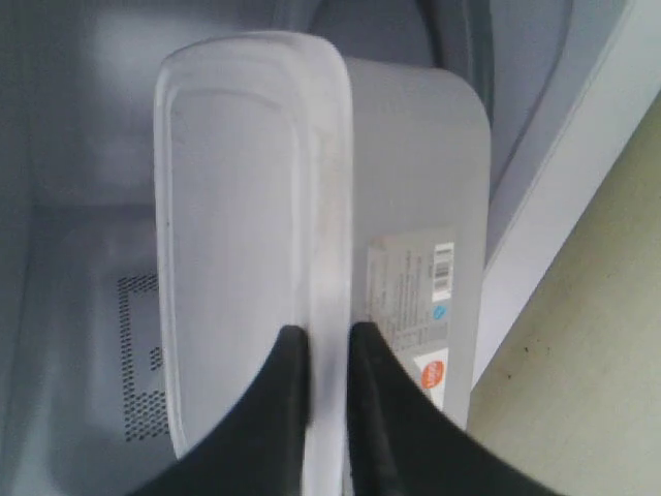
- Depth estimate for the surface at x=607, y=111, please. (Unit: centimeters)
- Roughly 15.9 centimeters.
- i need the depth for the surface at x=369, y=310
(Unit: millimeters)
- Roughly 113 millimeters.
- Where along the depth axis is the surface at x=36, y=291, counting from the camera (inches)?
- Roughly 13.7 inches from the viewpoint.
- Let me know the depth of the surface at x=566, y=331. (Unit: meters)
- Somewhere near 0.228 meters.
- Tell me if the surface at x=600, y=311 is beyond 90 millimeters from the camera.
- Yes
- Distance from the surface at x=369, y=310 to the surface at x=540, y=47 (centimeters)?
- 11.3 centimeters or so.
